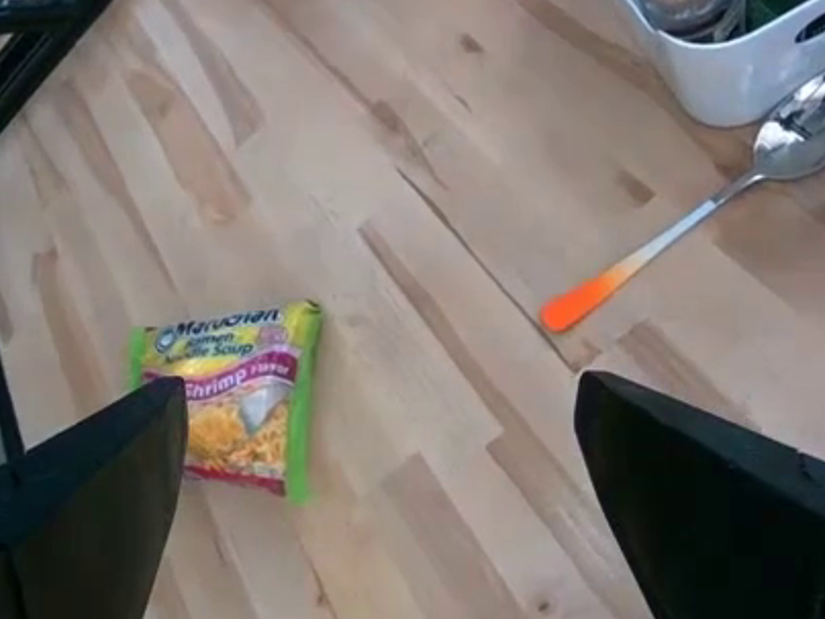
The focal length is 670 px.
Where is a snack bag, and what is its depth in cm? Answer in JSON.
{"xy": [239, 354], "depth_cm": 38.3}
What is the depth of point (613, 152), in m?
0.344
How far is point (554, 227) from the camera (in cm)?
34.9
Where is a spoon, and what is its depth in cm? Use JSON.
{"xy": [811, 127], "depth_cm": 28.0}
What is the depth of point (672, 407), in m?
0.093
